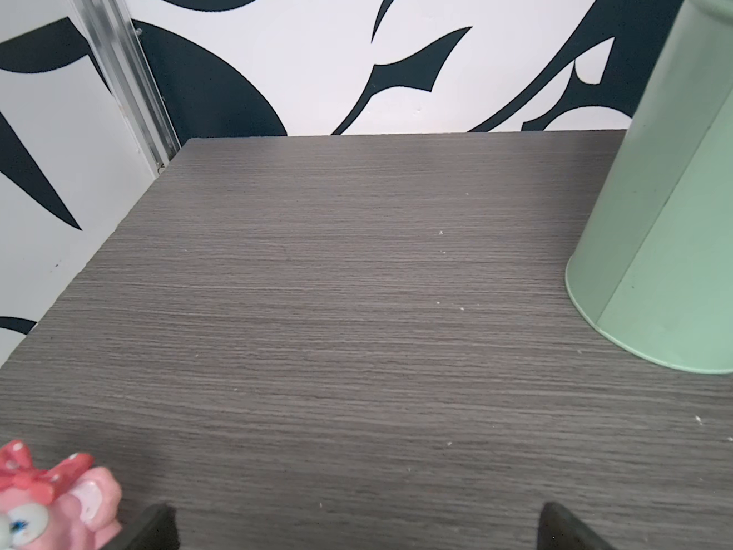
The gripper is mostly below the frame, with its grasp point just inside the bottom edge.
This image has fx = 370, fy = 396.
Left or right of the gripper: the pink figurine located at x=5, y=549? left
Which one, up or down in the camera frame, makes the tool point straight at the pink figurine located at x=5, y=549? down
